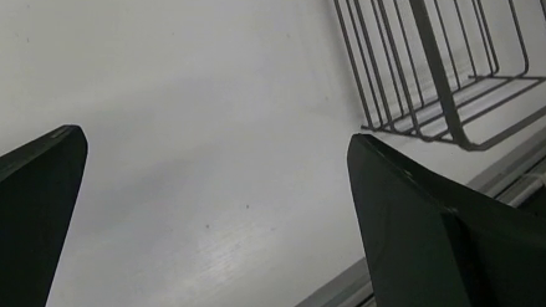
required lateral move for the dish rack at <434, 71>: Right.
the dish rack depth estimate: 32 cm.
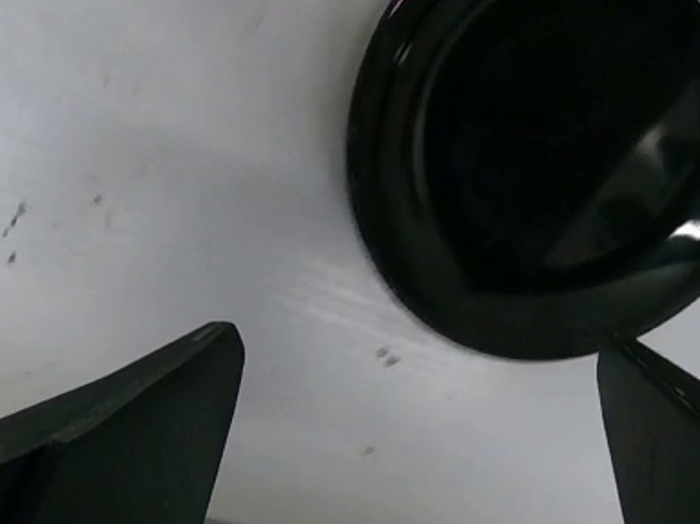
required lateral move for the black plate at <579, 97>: Right.
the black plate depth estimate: 21 cm.
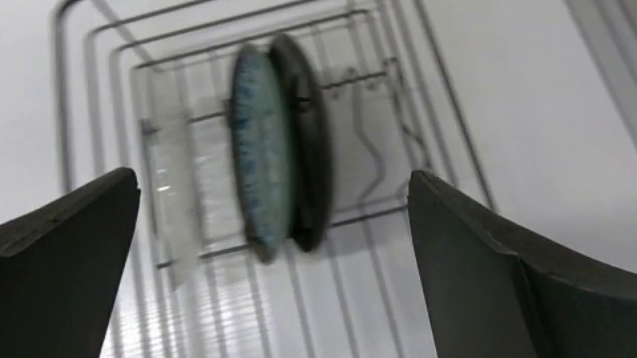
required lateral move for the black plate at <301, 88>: Right.
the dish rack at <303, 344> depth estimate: 38 cm.
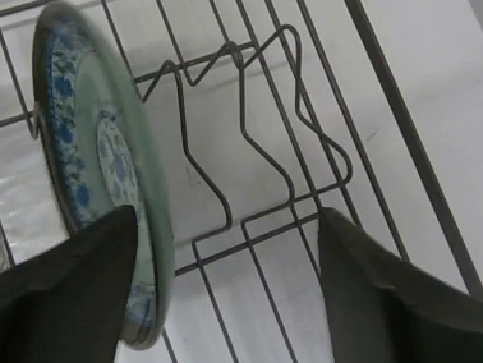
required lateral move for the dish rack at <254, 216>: Right.
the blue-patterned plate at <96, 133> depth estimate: 23 cm.
